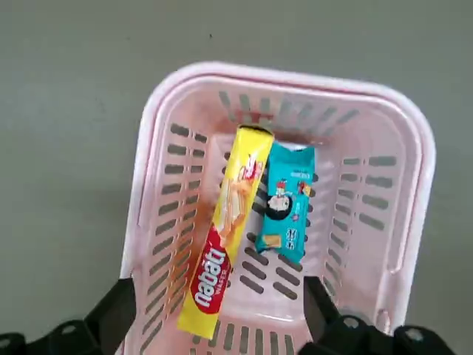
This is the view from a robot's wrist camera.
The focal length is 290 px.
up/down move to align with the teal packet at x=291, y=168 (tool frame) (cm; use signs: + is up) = 4.8
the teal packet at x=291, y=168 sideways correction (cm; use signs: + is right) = 6.6
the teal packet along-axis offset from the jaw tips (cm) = 16.1
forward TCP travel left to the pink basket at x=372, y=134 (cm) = 8.8
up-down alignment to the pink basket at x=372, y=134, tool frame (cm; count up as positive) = 8.1
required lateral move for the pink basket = right
